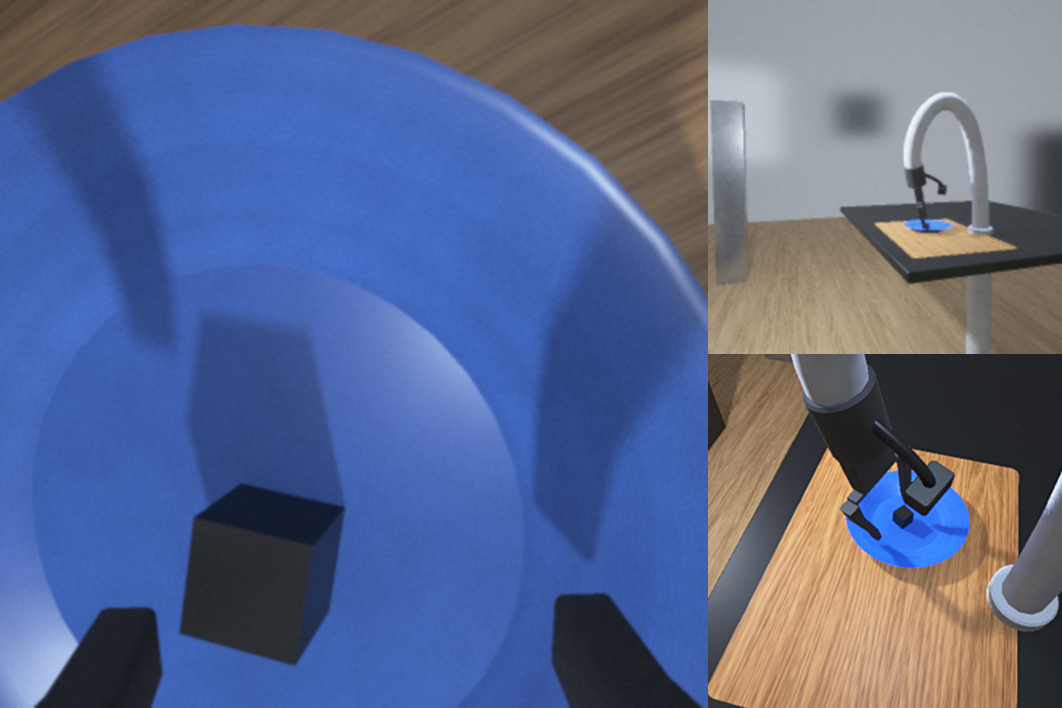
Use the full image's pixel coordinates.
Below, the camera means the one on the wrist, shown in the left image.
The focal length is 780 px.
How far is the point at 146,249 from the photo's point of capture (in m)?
0.156

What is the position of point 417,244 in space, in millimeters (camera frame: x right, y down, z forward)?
(12, -20, 141)

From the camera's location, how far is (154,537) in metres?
0.166

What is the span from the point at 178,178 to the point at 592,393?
8.5 centimetres

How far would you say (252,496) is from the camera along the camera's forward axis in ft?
0.504

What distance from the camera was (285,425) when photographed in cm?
15.6

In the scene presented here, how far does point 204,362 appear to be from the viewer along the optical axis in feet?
0.522

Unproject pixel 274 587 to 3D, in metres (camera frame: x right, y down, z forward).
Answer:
(-0.014, 0.041, 0.136)

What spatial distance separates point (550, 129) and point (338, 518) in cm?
8.0

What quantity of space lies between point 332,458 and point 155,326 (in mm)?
45

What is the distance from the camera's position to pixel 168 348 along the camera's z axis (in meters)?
0.161

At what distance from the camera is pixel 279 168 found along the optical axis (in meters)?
0.143

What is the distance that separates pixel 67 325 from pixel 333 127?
0.234ft

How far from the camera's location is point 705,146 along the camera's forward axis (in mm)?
136

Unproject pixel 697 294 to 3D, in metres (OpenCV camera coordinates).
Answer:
(0.053, -0.009, 0.120)

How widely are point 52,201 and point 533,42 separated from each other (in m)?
0.096

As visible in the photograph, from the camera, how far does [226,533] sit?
0.137 m
